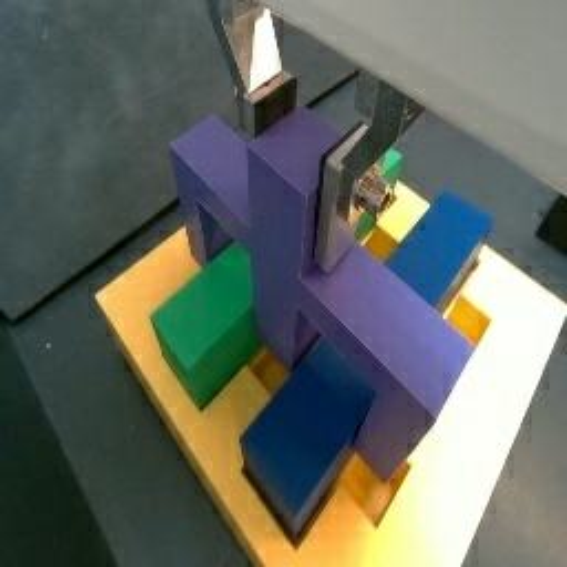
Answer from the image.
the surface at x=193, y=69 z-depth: 0.354 m
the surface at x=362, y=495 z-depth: 0.209 m
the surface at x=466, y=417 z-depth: 0.196 m
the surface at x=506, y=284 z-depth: 0.244 m
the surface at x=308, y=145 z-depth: 0.131 m
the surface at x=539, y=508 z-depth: 0.225 m
